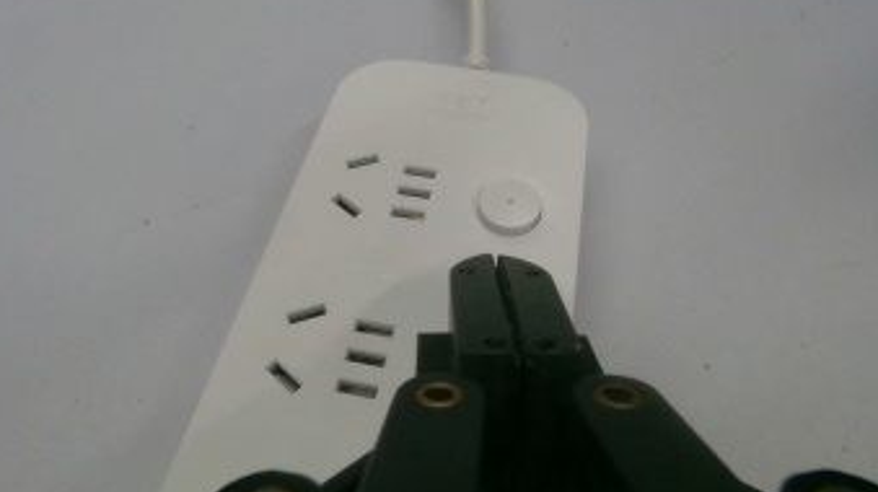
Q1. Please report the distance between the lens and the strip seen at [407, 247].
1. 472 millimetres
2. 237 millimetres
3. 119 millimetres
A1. 3

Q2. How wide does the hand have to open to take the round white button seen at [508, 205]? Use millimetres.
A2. 14 millimetres

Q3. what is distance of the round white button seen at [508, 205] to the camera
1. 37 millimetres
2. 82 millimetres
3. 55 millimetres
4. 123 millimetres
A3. 4

